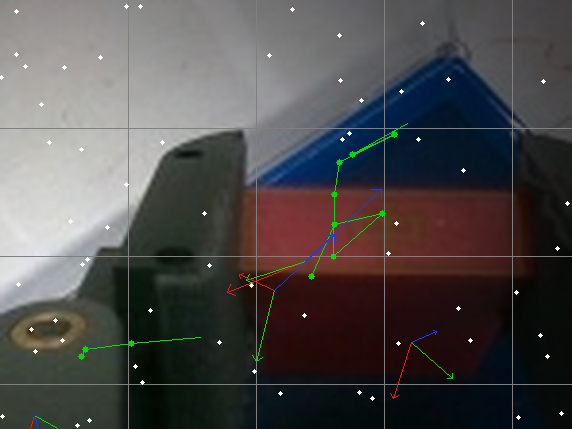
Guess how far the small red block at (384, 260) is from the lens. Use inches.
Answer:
Its depth is about 4.0 inches.
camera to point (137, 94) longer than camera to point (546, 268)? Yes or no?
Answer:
Yes
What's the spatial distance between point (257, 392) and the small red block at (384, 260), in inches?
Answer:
Around 2.3 inches, point to point.
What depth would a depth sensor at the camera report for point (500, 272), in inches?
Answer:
4.0 inches from the camera.
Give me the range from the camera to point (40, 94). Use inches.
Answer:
I'd estimate 7.9 inches.
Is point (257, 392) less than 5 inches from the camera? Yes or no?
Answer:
No
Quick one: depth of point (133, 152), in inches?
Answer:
About 7.6 inches from the camera.
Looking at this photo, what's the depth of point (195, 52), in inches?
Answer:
I'd estimate 8.0 inches.
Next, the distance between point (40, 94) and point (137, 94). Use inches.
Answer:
Somewhere around 0.9 inches.
